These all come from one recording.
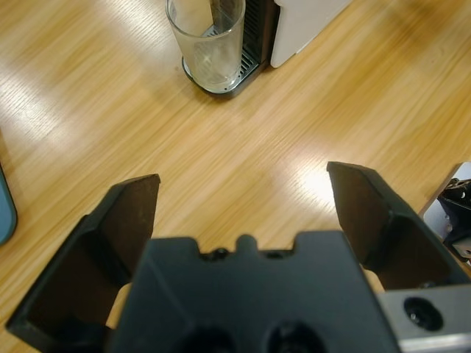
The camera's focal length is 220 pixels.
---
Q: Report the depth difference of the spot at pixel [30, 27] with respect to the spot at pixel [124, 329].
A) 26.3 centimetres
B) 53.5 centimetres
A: A
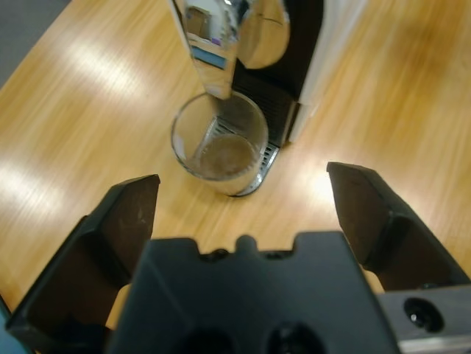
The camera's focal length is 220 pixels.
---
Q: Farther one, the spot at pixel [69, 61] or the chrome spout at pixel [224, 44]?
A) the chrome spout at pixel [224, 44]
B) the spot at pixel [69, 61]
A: B
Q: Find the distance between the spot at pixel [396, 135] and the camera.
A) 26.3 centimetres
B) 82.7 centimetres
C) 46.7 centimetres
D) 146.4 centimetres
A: A
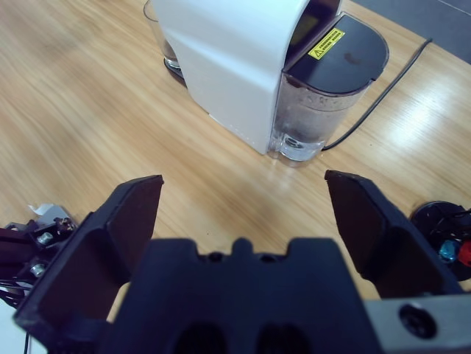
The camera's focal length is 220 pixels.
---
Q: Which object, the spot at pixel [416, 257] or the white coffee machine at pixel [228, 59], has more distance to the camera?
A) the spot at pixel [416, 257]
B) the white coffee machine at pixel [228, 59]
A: B
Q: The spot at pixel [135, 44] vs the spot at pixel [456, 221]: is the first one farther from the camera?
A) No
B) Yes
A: B
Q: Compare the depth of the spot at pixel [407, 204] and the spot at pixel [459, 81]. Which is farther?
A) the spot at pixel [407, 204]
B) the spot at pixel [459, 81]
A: B
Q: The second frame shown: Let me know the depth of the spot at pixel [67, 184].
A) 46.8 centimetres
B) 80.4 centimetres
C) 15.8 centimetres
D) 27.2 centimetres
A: D
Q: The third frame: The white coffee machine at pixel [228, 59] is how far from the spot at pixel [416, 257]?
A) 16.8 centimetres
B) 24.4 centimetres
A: B
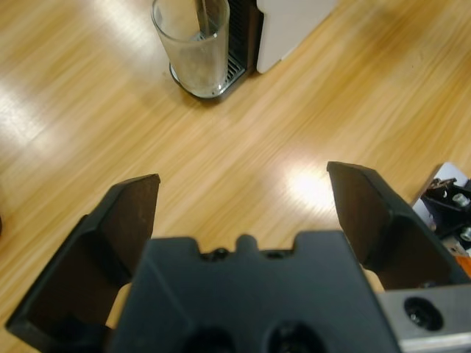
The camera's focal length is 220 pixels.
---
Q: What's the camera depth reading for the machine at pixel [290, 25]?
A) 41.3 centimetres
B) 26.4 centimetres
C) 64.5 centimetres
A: B
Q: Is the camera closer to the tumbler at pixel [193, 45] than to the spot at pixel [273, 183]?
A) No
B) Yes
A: B
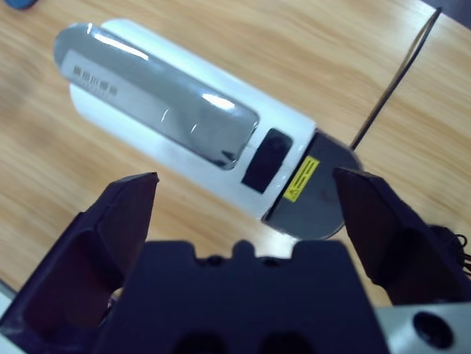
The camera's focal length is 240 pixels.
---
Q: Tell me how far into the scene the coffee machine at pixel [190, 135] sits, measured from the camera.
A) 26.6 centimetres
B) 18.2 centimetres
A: B
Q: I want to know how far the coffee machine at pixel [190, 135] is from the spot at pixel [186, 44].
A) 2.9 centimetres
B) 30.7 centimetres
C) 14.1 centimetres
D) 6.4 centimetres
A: B
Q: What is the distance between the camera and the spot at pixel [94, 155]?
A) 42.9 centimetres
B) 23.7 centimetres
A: A
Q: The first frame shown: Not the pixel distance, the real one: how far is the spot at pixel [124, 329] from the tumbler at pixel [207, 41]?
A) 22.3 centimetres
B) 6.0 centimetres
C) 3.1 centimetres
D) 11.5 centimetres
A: A
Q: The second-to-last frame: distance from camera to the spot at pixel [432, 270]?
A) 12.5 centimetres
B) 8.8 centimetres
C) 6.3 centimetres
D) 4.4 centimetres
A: C
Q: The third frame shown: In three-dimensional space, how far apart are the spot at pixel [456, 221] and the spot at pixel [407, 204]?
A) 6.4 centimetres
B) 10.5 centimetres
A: A
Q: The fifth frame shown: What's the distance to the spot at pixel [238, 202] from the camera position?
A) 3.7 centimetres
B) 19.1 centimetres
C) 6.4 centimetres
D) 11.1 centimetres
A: B
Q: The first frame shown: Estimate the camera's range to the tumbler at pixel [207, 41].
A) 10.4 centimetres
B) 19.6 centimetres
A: B
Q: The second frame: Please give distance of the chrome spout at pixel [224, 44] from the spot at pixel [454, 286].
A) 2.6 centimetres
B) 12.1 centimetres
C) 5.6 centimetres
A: B
